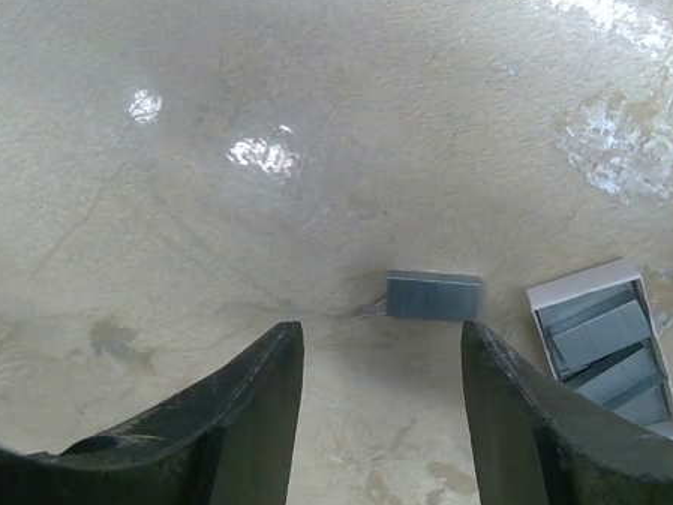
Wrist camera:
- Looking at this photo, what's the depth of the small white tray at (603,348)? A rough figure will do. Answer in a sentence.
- In this image, the depth of the small white tray at (603,348) is roughly 0.16 m.
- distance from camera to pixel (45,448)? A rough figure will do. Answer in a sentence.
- Along the camera's viewing axis, pixel (45,448) is 0.22 m out.
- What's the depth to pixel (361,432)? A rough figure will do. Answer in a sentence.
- Seen from the camera, pixel (361,432) lies at a depth of 0.19 m.
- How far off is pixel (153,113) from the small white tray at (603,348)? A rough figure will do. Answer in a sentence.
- Going straight from the small white tray at (603,348) to pixel (153,113) covers 0.14 m.
